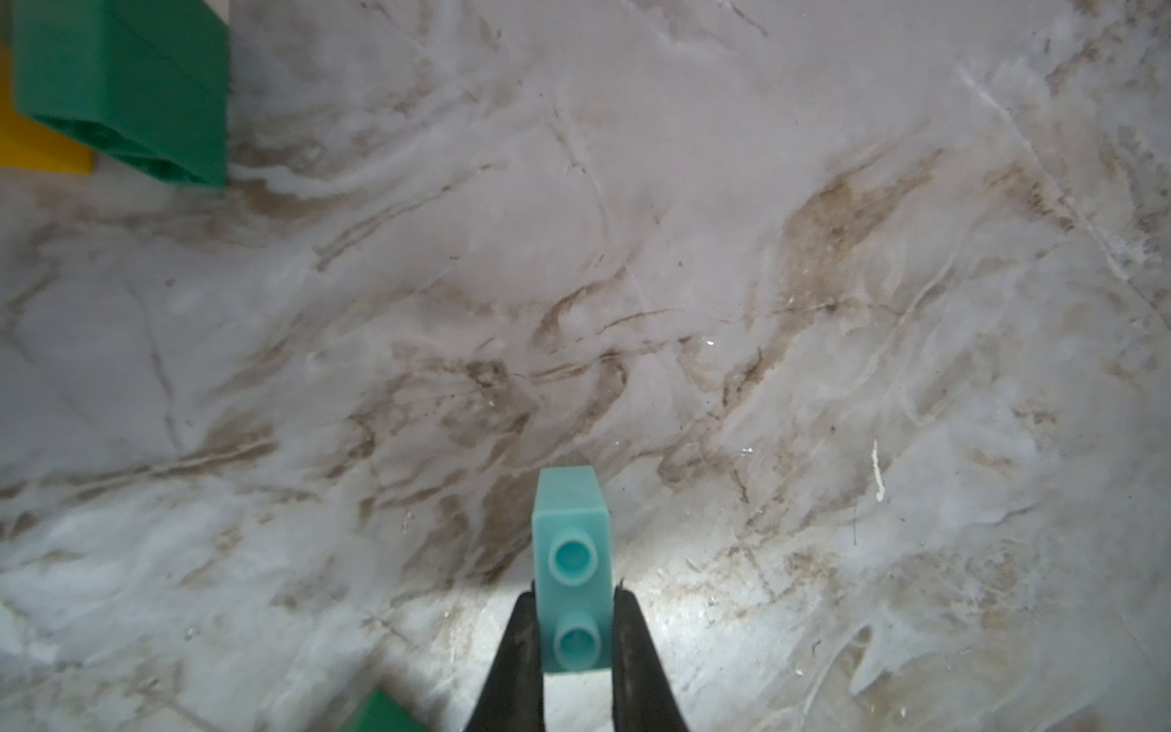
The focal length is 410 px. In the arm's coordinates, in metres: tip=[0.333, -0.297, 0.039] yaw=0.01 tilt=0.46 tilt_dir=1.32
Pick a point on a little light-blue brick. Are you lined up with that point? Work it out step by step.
Little light-blue brick: at (572, 527)
Going straight down, the gripper lands at: (579, 613)
Gap right in the picture ~ -0.003 m
Gap up in the picture ~ 0.023 m
Picture right, in the arm's axes = (cos(yaw), sin(yaw)) = (cos(0.01), sin(0.01)) = (1.000, 0.010)
Picture up, in the arm's axes = (-sin(yaw), cos(yaw)) = (-0.010, 1.000)
Move = gap right * picture right + gap up * picture up = -0.003 * (1.000, 0.010) + 0.023 * (-0.010, 1.000) = (-0.003, 0.023) m
Target = tip + move = (0.333, -0.297) + (-0.003, 0.023) = (0.330, -0.274) m
Distance to move = sqrt((-0.003)**2 + 0.023**2) = 0.023 m
Lined up (within 0.02 m)? 0.023 >= 0.02, so no
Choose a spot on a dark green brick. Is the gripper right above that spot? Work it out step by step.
Dark green brick: at (128, 82)
Going straight down, the gripper lands at: (579, 613)
Gap right in the picture ~ -0.090 m
Gap up in the picture ~ 0.108 m
Picture right, in the arm's axes = (cos(yaw), sin(yaw)) = (cos(0.01), sin(0.01)) = (1.000, 0.010)
Picture up, in the arm's axes = (-sin(yaw), cos(yaw)) = (-0.010, 1.000)
Move = gap right * picture right + gap up * picture up = -0.090 * (1.000, 0.010) + 0.108 * (-0.010, 1.000) = (-0.091, 0.107) m
Target = tip + move = (0.333, -0.297) + (-0.091, 0.107) = (0.242, -0.190) m
Distance to move = sqrt((-0.091)**2 + 0.107**2) = 0.140 m
Lined up (within 0.02 m)? 0.140 >= 0.02, so no
